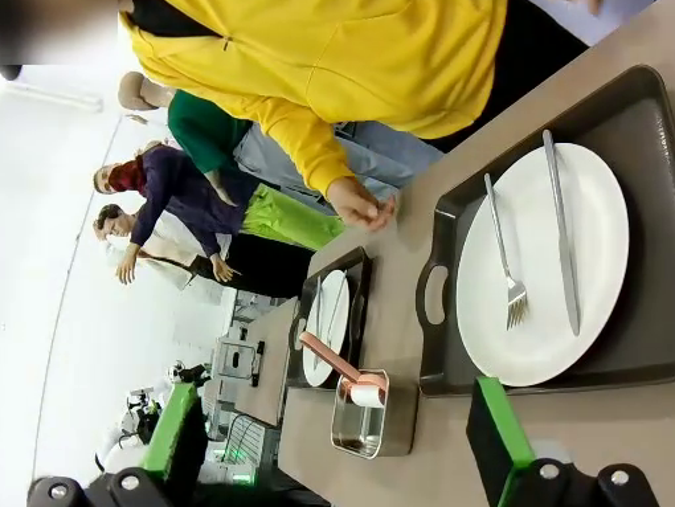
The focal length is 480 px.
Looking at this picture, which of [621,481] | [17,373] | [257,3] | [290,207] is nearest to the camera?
[621,481]

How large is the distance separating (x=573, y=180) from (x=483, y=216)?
6.17 inches

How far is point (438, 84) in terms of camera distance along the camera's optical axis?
68.9 centimetres

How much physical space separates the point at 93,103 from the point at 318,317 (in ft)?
14.520

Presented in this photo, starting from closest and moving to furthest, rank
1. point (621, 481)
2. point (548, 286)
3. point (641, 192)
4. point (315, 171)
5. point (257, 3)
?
point (621, 481), point (641, 192), point (548, 286), point (257, 3), point (315, 171)

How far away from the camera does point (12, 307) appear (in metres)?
4.061

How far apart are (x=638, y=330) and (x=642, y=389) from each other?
0.051 meters

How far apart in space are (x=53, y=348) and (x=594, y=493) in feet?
16.734

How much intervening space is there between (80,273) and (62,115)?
167.1cm

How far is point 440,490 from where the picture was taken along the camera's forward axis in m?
0.530

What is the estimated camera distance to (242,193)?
210.3 cm

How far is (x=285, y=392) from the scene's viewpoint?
2.039 meters

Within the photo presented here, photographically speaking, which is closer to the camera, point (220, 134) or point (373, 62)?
point (373, 62)

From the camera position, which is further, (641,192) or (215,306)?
(215,306)

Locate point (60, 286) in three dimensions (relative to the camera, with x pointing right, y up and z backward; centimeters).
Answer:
(-280.1, -31.6, -428.3)

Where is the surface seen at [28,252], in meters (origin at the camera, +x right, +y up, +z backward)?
(-3.137, 0.034, -4.172)

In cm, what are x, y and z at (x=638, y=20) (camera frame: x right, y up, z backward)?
(32.0, 25.3, -39.9)

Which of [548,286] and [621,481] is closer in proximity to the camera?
[621,481]

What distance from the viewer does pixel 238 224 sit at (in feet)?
7.393

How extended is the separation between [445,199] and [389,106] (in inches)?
7.10

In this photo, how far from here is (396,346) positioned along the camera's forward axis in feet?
2.434

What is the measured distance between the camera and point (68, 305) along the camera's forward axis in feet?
14.027

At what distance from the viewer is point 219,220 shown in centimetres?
223.8
